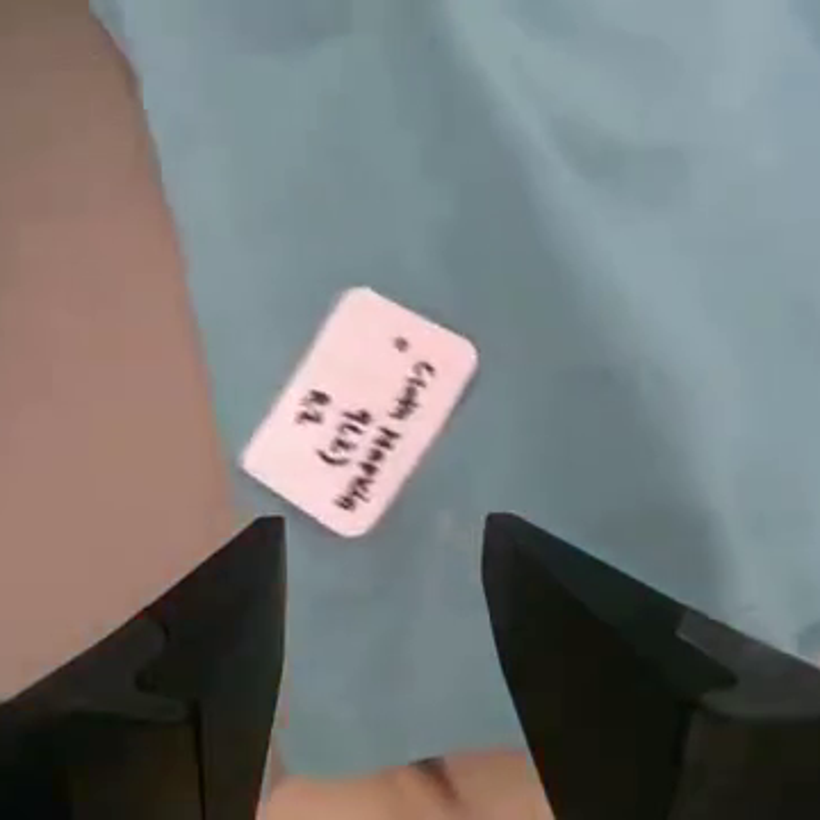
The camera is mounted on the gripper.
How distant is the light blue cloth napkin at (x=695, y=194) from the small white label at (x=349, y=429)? 98 mm
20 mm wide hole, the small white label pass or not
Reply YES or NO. NO
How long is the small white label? 52 mm
